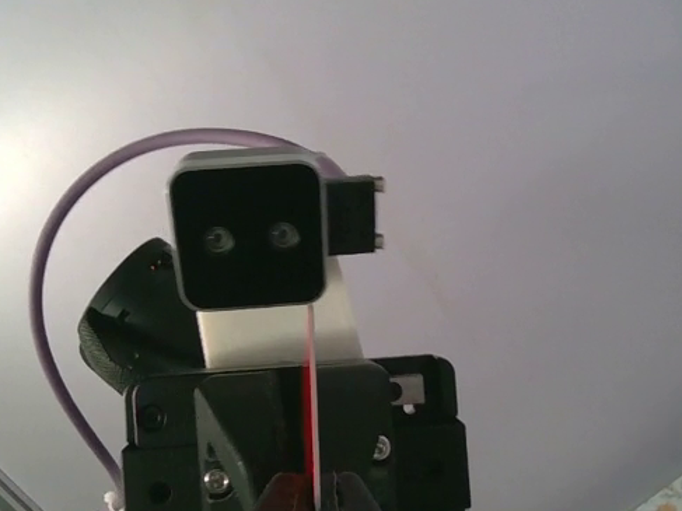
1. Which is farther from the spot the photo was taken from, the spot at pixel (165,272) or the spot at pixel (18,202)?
The spot at pixel (18,202)
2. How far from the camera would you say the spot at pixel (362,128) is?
672 mm
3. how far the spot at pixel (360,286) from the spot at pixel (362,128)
180 mm
